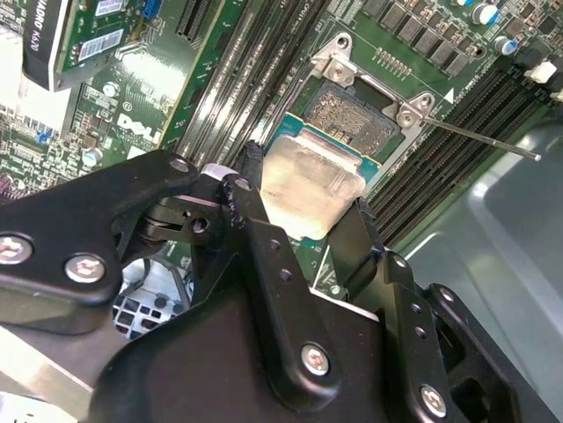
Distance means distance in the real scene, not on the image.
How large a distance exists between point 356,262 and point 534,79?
130mm

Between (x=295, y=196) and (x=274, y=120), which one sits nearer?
(x=295, y=196)

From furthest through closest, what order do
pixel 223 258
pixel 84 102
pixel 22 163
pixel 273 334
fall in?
pixel 22 163, pixel 84 102, pixel 223 258, pixel 273 334

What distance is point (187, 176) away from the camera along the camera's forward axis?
10.4cm

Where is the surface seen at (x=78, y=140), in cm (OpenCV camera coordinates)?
(-11.9, -4.1, 20.4)

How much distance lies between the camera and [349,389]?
6.8cm

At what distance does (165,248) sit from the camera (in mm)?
254

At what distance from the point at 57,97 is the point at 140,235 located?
0.428 feet

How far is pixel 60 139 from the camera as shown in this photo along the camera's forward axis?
0.666ft

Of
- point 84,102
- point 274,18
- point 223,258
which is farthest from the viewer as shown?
point 84,102

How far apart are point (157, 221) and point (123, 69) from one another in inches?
4.77

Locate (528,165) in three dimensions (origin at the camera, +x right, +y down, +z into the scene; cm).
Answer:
(14.0, -2.5, 19.5)

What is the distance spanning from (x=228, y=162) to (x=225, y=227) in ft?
0.374

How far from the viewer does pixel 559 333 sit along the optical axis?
0.143m

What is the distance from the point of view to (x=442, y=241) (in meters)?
0.222

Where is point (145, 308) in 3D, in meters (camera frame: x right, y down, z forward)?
(-0.114, 0.084, 0.296)

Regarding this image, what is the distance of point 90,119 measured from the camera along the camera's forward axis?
7.71 inches

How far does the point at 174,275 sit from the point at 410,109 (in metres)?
0.183

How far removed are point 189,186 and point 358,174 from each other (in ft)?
0.227

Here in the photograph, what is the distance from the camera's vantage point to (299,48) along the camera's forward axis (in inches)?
6.79

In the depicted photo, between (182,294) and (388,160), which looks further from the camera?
(182,294)

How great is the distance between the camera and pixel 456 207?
0.733 feet

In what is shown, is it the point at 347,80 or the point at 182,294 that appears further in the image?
the point at 182,294
